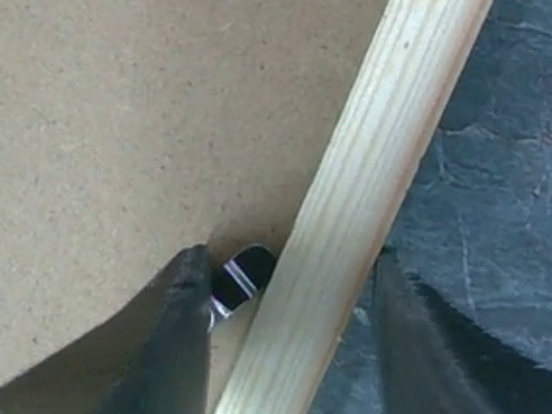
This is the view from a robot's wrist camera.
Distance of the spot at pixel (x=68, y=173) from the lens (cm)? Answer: 16.3
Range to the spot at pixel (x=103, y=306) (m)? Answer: 0.168
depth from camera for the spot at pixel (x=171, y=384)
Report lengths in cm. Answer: 8.8
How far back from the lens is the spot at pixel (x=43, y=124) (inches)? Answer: 6.4
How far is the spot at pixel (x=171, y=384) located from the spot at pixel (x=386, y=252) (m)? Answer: 0.070
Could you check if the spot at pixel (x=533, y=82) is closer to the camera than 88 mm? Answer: Nope
